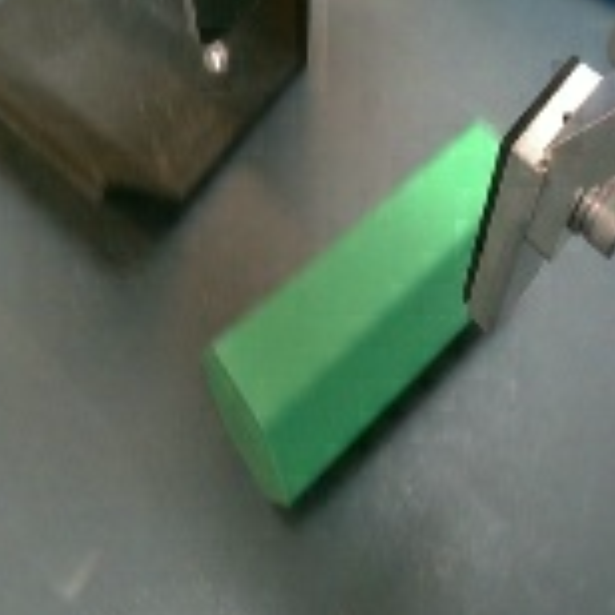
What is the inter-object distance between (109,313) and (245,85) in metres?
0.09

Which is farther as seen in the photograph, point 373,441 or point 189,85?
point 189,85

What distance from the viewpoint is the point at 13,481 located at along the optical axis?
7.13 inches

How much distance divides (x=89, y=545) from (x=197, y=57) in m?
0.14

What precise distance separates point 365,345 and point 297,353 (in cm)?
1.8

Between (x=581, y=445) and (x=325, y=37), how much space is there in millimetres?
158

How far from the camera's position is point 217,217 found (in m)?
0.22

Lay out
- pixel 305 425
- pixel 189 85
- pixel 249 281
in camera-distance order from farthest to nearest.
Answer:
pixel 189 85
pixel 249 281
pixel 305 425

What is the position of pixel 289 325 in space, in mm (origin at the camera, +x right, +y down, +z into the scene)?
(-5, 3, 161)

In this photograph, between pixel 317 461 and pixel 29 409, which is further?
pixel 29 409

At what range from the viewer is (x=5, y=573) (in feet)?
0.56

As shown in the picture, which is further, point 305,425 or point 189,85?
point 189,85

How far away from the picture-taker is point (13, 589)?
0.17 metres

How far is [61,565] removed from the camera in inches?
6.77

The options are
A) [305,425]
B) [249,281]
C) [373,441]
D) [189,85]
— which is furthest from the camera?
[189,85]

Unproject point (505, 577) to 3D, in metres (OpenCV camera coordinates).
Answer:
(0.054, 0.055, 0.172)

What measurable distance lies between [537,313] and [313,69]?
11.5 centimetres

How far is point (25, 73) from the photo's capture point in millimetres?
234

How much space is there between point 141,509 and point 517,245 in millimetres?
116

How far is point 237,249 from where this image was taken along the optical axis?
0.21 metres

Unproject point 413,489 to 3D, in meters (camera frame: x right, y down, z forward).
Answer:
(0.031, 0.039, 0.182)

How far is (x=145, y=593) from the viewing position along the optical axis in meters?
0.17

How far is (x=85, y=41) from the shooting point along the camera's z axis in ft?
0.81
